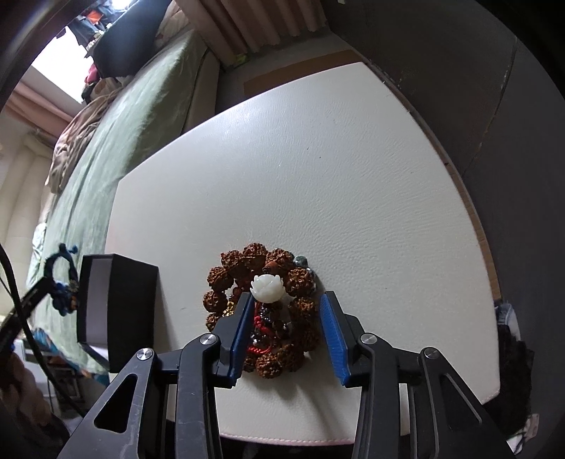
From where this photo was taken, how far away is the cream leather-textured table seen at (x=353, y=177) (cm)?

15.6 centimetres.

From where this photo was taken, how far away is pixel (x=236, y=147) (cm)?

21.2 centimetres.

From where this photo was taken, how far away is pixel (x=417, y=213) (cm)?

13.1 centimetres.

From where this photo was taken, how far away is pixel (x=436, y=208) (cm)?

12.6 centimetres.

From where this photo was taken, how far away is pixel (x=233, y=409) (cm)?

13.5 centimetres.

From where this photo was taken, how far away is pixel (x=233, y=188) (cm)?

19.6 centimetres.

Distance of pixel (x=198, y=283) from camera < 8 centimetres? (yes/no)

No.

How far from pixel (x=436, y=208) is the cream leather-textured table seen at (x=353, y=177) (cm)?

6.8 centimetres.

